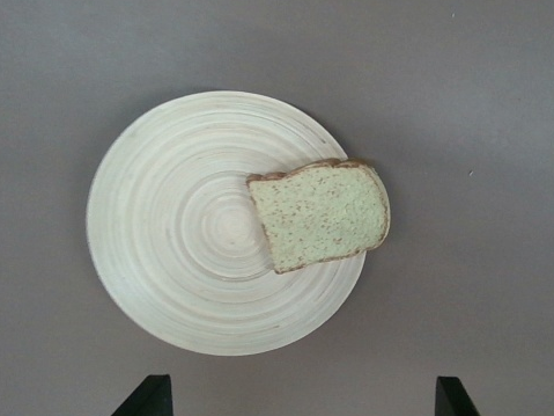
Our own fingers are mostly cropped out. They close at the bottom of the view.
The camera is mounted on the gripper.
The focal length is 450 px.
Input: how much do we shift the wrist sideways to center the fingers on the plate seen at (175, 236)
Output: Left: 6.7 inches.
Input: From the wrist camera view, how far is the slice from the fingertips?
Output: 13.2 inches.
